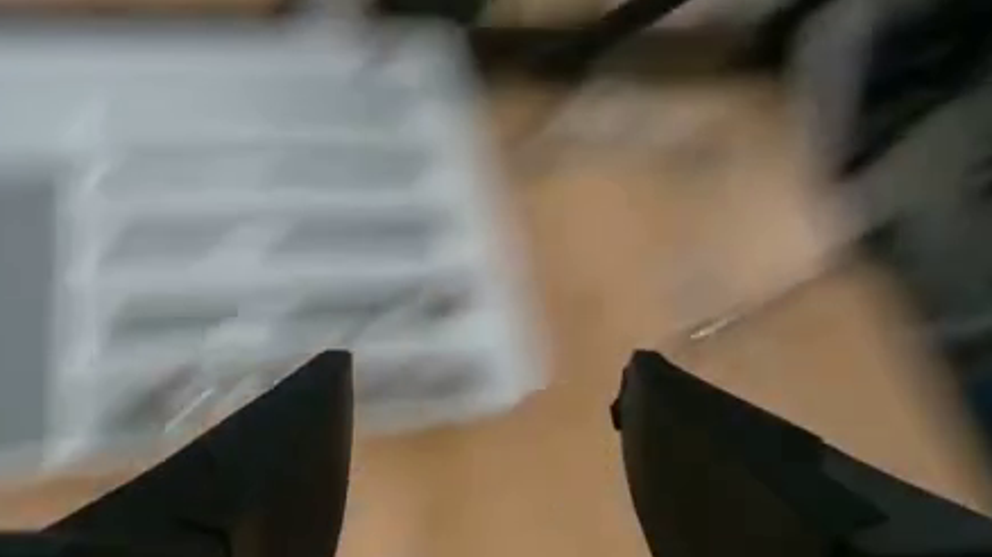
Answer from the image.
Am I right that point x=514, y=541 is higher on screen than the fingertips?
no

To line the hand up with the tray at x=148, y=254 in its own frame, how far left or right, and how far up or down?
186mm left, 99mm down

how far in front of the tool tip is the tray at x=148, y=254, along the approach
338mm

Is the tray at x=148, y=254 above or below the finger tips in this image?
above

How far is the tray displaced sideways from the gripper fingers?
186mm left

